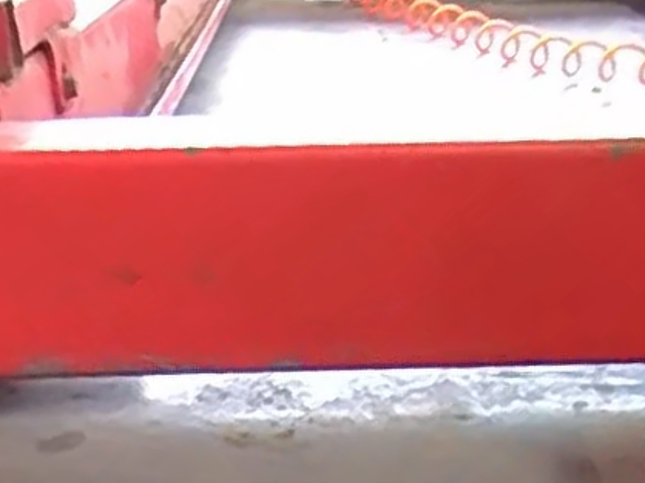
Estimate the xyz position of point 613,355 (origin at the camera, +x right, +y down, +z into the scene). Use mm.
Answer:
(183, 72, 654)

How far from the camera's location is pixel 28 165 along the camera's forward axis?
2.085 ft

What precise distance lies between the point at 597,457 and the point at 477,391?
101 millimetres

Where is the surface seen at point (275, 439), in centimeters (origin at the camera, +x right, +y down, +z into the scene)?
(-2.9, 12.3, 65.4)

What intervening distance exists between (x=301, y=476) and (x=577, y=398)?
207 millimetres

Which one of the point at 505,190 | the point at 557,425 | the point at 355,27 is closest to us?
the point at 505,190

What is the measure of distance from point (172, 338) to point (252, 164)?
12.2cm

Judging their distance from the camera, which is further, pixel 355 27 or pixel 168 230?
pixel 355 27

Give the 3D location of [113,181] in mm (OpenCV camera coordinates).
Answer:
(-125, -36, 634)

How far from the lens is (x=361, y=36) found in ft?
6.75

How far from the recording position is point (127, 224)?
2.090ft

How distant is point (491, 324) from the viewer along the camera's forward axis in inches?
25.26

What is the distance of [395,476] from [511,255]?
0.480 feet

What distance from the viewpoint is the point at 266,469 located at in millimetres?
617

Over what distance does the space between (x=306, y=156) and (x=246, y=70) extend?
1543 mm

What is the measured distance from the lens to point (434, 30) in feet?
6.29

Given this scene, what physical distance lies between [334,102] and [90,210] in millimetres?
1404

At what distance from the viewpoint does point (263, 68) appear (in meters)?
2.11

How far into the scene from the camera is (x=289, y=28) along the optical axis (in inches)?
82.59

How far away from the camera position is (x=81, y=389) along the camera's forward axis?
27.89 inches

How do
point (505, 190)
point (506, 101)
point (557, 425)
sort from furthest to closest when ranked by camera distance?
point (506, 101), point (557, 425), point (505, 190)

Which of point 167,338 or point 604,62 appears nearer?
point 167,338

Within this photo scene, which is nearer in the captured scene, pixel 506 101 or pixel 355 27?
pixel 506 101
